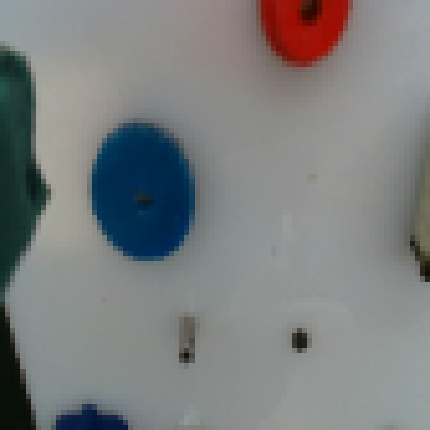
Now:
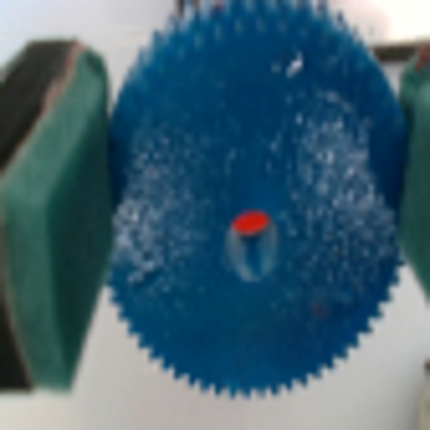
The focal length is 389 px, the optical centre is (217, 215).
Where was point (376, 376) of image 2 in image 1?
out of view
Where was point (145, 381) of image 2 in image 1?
out of view
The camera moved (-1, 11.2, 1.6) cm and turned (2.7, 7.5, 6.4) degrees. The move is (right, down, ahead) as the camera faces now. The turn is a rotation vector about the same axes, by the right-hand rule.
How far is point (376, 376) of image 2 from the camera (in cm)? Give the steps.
Match in image 1: out of view, so can't triangulate
Depth: about 36.1 cm
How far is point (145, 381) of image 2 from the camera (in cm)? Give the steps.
Match in image 1: out of view, so can't triangulate
Depth: about 37.0 cm
